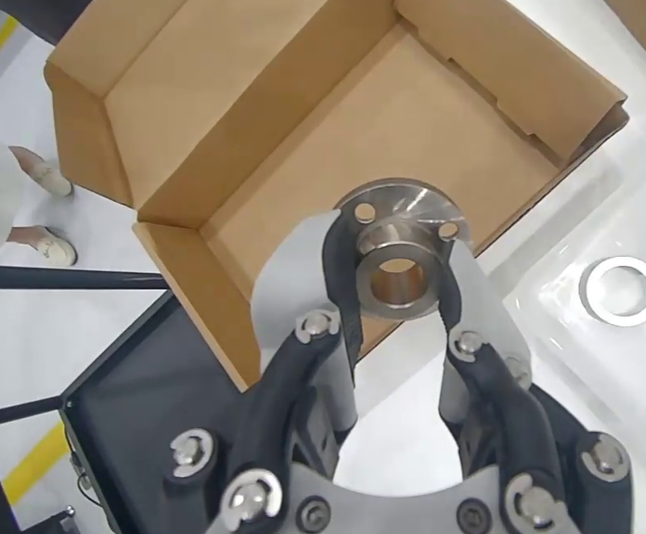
Operator: Give a pixel on the metal flanged bushing, and its distance along the optical axis in centimeters.
Robot: 397,241, 12.6 cm
Operator: Tell me by how much the surface at 114,435 is farther from the camera than the surface at 549,10.
Robot: 45.9 cm
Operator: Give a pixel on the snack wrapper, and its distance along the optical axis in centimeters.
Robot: There isn't a snack wrapper in this view.
